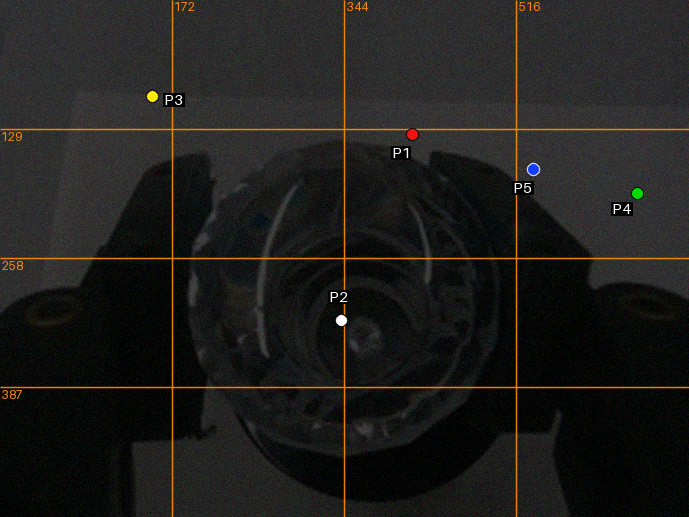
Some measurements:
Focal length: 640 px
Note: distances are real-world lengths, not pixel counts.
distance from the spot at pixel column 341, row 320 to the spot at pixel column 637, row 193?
I'd say 8 cm.
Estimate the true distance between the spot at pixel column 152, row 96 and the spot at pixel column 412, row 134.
Close to 6 cm.
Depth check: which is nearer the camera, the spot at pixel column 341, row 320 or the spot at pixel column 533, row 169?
The spot at pixel column 341, row 320 is closer.
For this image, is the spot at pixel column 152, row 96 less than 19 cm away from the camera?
yes
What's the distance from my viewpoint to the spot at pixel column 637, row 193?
It's about 14 cm away.
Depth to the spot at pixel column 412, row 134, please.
About 14 cm.
